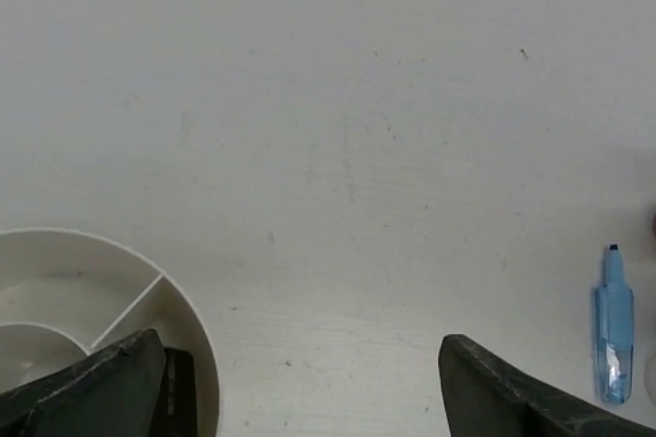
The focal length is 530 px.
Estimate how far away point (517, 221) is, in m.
0.381
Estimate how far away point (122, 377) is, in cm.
12.3
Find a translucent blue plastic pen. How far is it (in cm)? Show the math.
Position in the image: (613, 294)
Endpoints: (614, 245), (614, 402)
Apparent size = 402 - 245 = 157 px
Actual size ≈ 11.5 cm
Distance = focal length * actual size / apparent size = 530 * 11.5 / 157 = 38.8 cm
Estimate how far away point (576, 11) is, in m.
0.436
